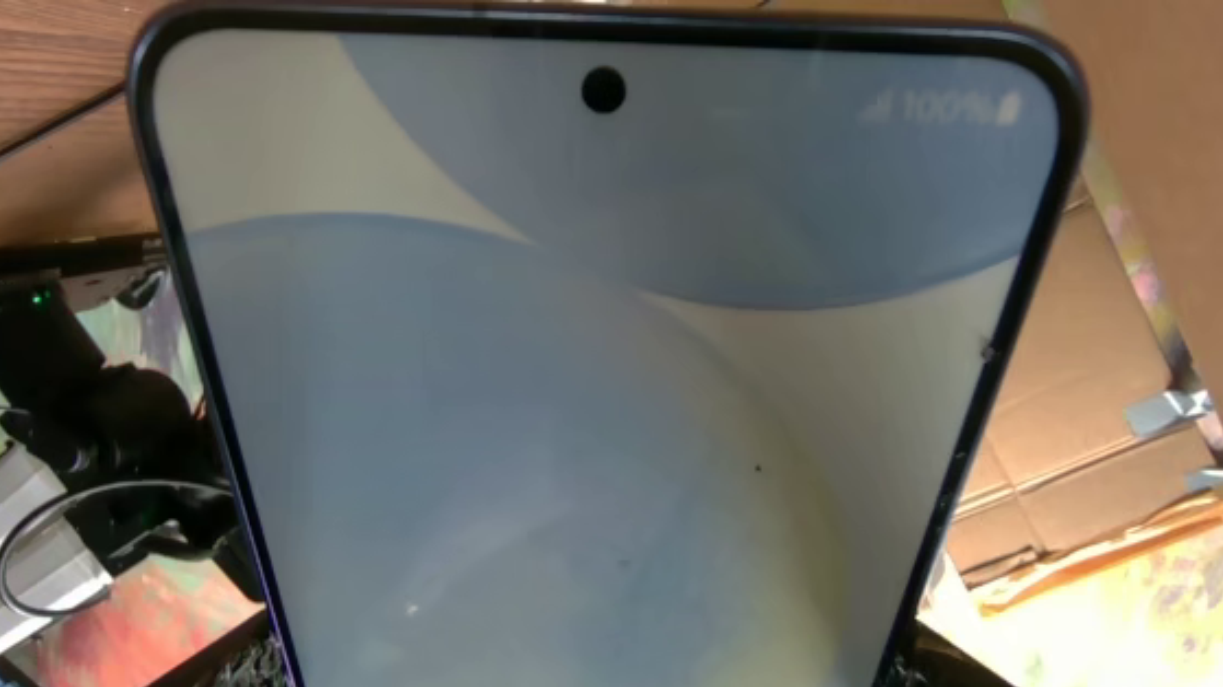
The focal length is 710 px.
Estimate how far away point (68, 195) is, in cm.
43.1
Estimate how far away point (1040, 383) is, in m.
0.862
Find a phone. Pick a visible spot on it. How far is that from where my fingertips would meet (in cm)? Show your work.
Where the fingertips would meet: at (592, 646), depth ≈ 9.5 cm
Phone: at (598, 440), depth ≈ 7.1 cm
Forward = object depth - fingertip depth = 7.1 - 9.5 = -2.4 cm
Right of the fingertips ≈ 0.1 cm
Down from the fingertips ≈ -2.9 cm
Distance = √(forward² + right² + down²) = √((-2.4)² + 0.1² + (-2.9)²) = 3.8 cm
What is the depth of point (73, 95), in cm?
35.1
